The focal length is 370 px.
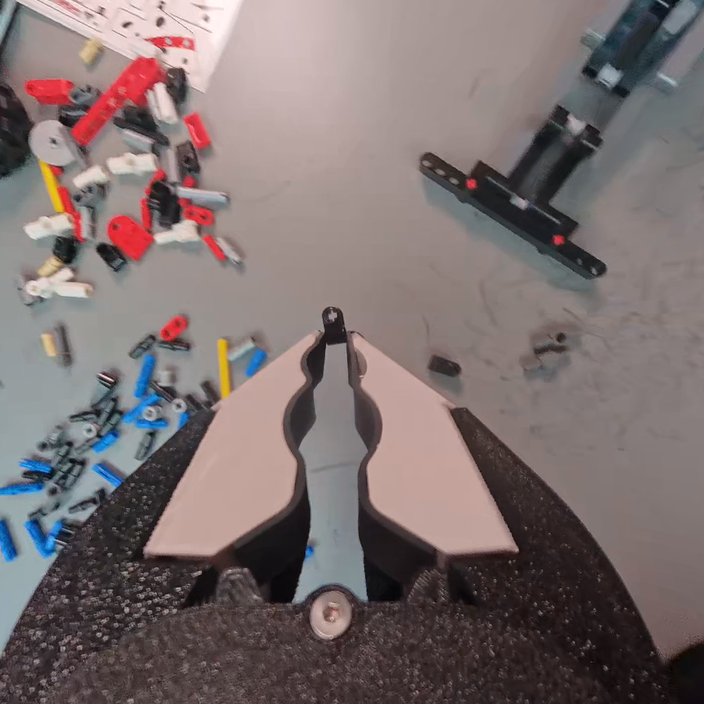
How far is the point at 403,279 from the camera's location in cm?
19.6

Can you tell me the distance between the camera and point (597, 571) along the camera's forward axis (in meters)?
0.060

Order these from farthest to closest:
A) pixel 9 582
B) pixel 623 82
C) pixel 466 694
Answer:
pixel 9 582 → pixel 623 82 → pixel 466 694

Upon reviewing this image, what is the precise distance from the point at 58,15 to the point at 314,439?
263 mm

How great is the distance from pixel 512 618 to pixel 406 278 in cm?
16.3

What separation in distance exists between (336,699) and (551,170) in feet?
0.701

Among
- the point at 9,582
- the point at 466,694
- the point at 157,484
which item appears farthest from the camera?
the point at 9,582

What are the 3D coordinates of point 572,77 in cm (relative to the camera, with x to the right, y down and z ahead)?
(10.7, -13.3, 19.3)

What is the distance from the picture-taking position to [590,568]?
6.0 cm

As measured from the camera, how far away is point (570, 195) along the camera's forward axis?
0.193 meters

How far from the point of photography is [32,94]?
200 mm

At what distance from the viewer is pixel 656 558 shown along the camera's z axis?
18.6 centimetres

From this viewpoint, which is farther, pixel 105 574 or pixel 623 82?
pixel 623 82

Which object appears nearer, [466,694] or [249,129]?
[466,694]

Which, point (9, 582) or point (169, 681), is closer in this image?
point (169, 681)

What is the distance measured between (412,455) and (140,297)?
186 mm

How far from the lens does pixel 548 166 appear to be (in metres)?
0.186

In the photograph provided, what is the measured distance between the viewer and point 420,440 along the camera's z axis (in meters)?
0.086

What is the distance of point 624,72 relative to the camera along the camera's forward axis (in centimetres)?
17.6

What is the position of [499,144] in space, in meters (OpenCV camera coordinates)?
(0.073, -0.103, 0.195)

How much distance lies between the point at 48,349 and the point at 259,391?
6.74 inches

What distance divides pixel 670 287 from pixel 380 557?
203 millimetres

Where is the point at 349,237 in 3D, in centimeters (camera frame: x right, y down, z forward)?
(-0.2, -5.9, 19.8)
